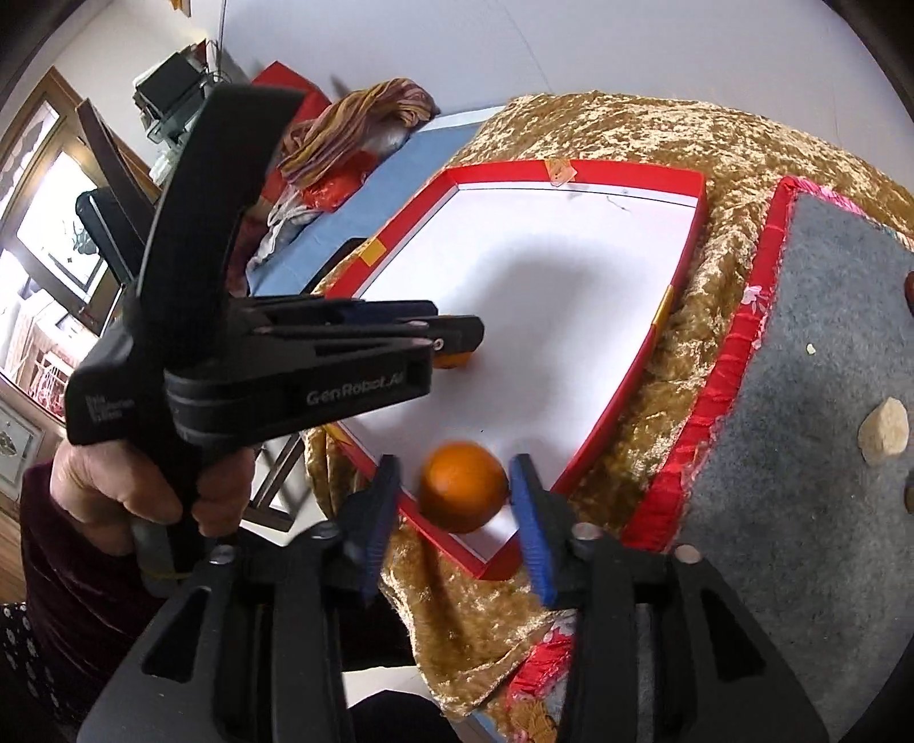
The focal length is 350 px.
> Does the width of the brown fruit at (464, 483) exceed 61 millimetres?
No
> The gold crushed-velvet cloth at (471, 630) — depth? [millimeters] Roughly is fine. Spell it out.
One hundred twenty-three millimetres
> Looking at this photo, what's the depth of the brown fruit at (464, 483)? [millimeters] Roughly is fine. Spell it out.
One hundred four millimetres
